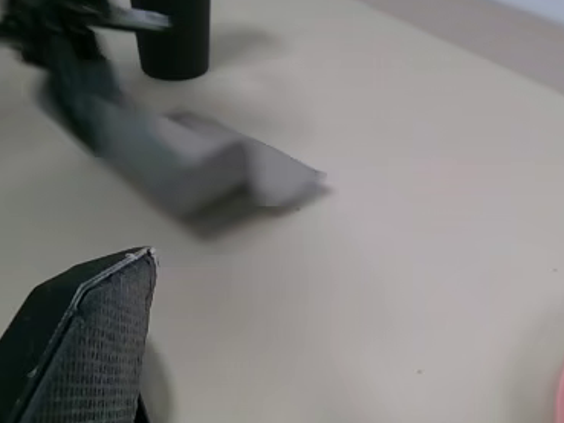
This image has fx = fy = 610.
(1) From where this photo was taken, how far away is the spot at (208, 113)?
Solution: About 46.8 centimeters
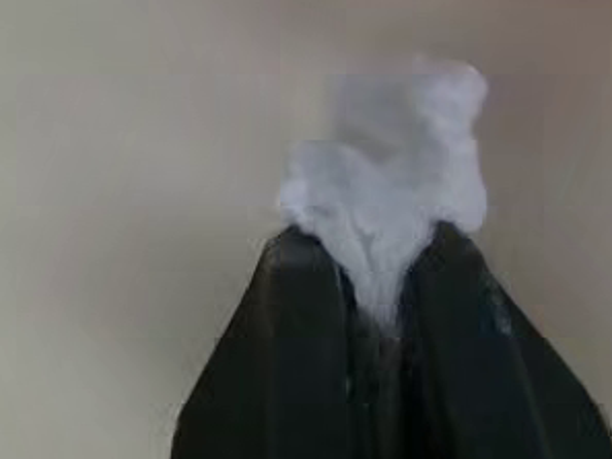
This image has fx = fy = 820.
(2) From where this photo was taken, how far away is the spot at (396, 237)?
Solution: About 8.0 centimeters
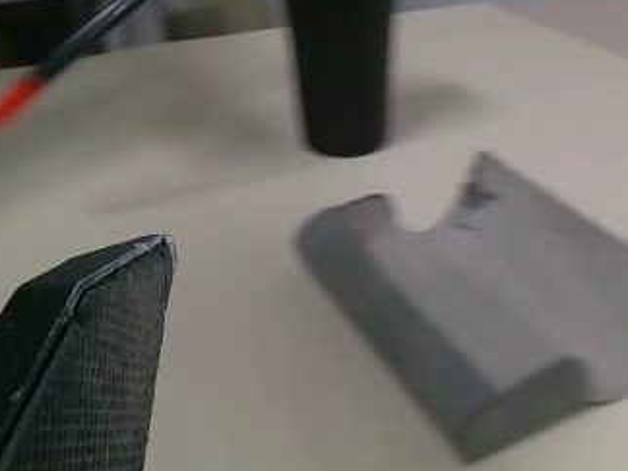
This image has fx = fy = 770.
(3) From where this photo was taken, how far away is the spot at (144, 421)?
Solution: About 8.8 centimeters
